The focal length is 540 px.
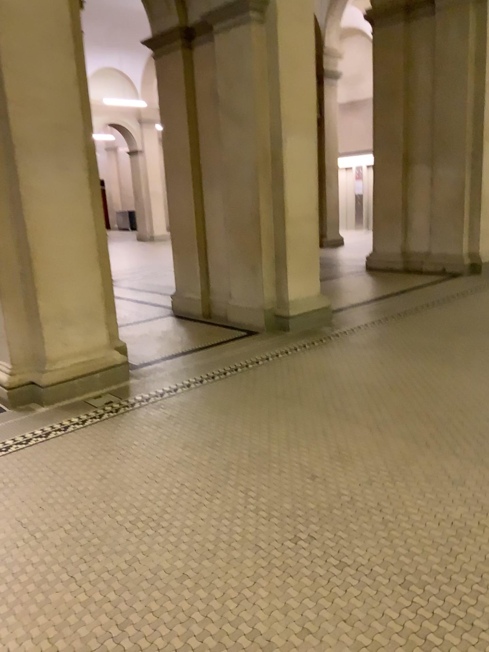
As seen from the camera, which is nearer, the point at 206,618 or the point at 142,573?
the point at 206,618

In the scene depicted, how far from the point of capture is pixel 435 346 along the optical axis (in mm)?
4809

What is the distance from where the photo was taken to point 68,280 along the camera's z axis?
13.3 feet

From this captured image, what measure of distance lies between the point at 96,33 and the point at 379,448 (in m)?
3.71

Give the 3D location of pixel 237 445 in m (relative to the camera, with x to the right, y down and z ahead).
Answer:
(-0.04, 0.74, 3.14)

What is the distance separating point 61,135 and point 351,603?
3453mm

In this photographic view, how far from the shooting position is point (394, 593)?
193 centimetres

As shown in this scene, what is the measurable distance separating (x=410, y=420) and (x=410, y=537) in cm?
120

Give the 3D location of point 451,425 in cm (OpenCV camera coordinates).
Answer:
(124, 64, 324)

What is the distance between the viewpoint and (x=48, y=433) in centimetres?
345

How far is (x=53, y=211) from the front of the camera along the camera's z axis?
154 inches

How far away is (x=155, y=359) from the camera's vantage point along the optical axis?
190 inches

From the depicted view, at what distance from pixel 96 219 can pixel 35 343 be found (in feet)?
3.52

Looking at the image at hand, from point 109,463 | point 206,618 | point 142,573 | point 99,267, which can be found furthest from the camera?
point 99,267

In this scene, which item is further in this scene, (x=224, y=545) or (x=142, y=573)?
(x=224, y=545)

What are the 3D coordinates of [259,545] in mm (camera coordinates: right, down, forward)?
(67, 930, 2225)

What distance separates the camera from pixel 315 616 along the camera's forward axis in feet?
6.06

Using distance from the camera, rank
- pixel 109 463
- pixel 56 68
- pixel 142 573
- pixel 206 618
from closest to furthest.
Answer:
pixel 206 618 → pixel 142 573 → pixel 109 463 → pixel 56 68

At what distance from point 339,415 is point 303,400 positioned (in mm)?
351

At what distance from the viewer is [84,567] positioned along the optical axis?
2.15m

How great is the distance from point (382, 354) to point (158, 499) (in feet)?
8.78

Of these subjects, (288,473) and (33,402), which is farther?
(33,402)

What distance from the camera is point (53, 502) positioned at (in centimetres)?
264
